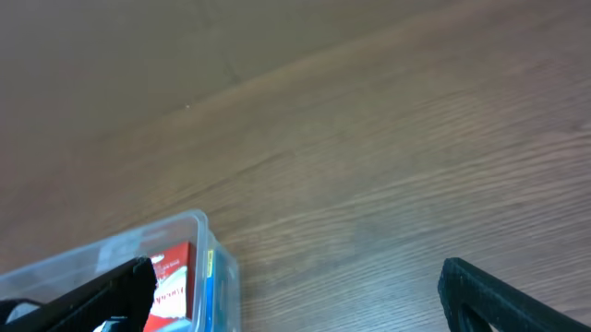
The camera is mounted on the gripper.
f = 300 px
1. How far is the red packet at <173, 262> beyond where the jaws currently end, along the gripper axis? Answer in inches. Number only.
6.9
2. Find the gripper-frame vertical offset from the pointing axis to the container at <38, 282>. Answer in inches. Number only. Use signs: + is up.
-8.2
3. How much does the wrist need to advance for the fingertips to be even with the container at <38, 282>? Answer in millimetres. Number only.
193
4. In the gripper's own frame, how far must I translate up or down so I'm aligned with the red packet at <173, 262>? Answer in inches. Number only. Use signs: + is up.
-6.2
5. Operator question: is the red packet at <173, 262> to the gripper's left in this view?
yes
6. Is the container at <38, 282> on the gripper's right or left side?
left
